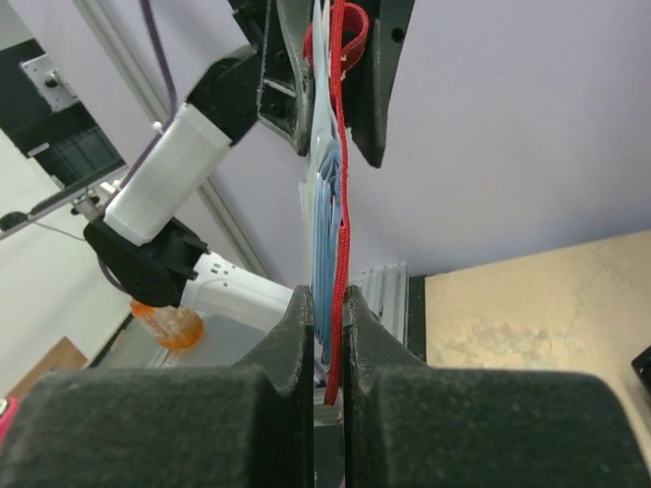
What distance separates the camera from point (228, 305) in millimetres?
490

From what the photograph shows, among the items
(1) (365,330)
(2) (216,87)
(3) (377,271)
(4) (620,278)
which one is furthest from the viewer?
(3) (377,271)

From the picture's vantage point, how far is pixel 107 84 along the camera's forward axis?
33.48 inches

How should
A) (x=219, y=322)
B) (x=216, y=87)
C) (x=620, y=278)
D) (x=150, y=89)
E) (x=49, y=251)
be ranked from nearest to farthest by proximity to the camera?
(x=216, y=87), (x=620, y=278), (x=150, y=89), (x=219, y=322), (x=49, y=251)

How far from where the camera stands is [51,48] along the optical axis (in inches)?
32.92

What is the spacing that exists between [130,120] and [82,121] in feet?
0.822

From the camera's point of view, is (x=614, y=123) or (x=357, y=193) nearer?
(x=614, y=123)

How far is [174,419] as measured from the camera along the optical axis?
32 mm

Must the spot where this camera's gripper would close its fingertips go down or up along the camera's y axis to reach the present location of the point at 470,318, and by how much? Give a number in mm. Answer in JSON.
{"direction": "down", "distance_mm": 95}

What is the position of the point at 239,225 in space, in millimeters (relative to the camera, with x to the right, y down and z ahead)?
(-189, -49, 815)

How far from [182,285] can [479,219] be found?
0.515m

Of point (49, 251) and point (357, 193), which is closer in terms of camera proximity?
point (357, 193)

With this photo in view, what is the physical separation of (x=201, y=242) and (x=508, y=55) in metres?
0.498

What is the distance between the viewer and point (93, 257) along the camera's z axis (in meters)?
2.858

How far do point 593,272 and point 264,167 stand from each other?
573 millimetres

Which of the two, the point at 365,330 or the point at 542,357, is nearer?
the point at 365,330

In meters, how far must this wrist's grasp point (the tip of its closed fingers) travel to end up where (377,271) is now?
0.683

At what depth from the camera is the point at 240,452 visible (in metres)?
0.032

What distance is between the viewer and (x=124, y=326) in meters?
2.975

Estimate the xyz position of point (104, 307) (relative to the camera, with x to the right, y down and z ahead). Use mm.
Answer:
(-1652, 421, 2868)

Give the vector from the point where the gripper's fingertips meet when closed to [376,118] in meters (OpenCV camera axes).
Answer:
(0.024, -0.083, 0.056)

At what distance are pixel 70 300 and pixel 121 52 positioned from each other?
2.554 meters

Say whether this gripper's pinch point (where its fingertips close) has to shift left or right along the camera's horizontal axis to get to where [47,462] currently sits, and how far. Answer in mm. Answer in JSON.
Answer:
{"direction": "left", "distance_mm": 20}

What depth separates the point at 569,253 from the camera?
0.661 metres

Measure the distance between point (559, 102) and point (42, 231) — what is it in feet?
9.773

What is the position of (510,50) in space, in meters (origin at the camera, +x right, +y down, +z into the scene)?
(0.252, -0.282, 0.559)

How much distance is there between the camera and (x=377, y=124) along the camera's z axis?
0.204 meters
